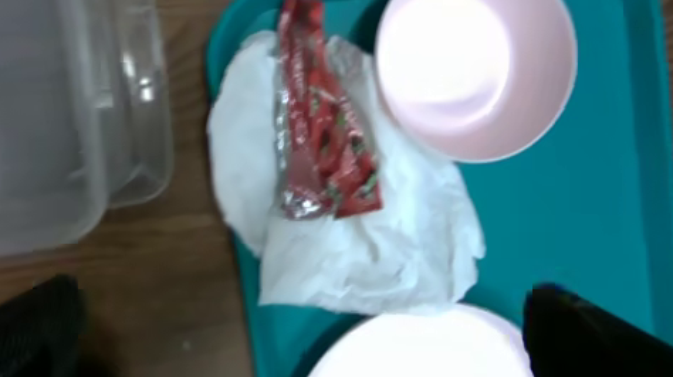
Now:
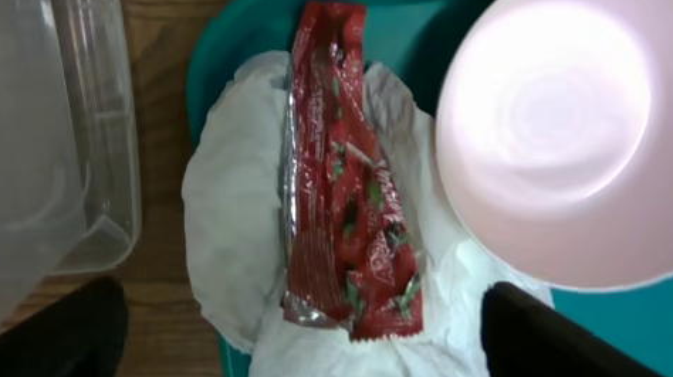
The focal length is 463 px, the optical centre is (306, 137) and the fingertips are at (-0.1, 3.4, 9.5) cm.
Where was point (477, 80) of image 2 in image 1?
[398, 44]
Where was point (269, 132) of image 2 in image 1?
[265, 85]
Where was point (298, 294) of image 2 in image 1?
[296, 193]
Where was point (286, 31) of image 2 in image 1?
[271, 18]
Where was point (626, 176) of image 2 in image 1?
[501, 103]
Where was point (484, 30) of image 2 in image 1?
[399, 11]
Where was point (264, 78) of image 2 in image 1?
[260, 48]
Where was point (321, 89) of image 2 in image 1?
[299, 53]
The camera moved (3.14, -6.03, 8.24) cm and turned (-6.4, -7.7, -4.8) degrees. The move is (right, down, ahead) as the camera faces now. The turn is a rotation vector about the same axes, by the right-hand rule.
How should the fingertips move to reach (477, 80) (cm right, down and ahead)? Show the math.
Match in image 1: (398, 44)
Lens distortion: small
Corrected for the turn = (398, 44) rotated by (6.4, 7.7, 4.8) degrees = (479, -5)
Shift in y = -5 - 80 = -85 px
Pixels from centre = -5 - 137 = -142 px
Depth = (focal length · move down - pixels from centre · move ahead) / shift = (463 · (-6.03) - (-142) · 8.24) / (-85) = (-2791.89 - (-1170.08)) / (-85) = -1621.81 / (-85) = 19.1 cm
Right of the camera = (x - centre x) · depth / focal length = (477 - 306) · 19.1 / 463 = 7.1 cm
Down from the camera = (y - centre y) · depth / focal length = (80 - 137) · 19.1 / 463 = -2.4 cm
Offset = (right, down, depth) - fingertips = (7.1, -2.4, 19.1) - (-0.1, 3.4, 9.5) = (7.2, -5.8, 9.6) cm
Would the fingertips close on that exact spot? no
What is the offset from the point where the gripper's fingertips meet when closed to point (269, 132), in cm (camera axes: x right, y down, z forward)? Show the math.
Match in image 1: (265, 85)
Lens distortion: small
Corrected for the turn = (265, 85) rotated by (6.4, 7.7, 4.8) degrees = (334, 31)
Shift in y = 31 - 132 = -101 px
Pixels from centre = 31 - 137 = -106 px
Depth = (focal length · move down - pixels from centre · move ahead) / shift = (463 · (-6.03) - (-106) · 8.24) / (-101) = (-2791.89 - (-873.44)) / (-101) = -1918.45 / (-101) = 19.0 cm
Right of the camera = (x - centre x) · depth / focal length = (269 - 306) · 19.0 / 463 = -1.5 cm
Down from the camera = (y - centre y) · depth / focal length = (132 - 137) · 19.0 / 463 = -0.2 cm
Offset = (right, down, depth) - fingertips = (-1.5, -0.2, 19.0) - (-0.1, 3.4, 9.5) = (-1.4, -3.6, 9.5) cm
Would the fingertips close on that exact spot? no
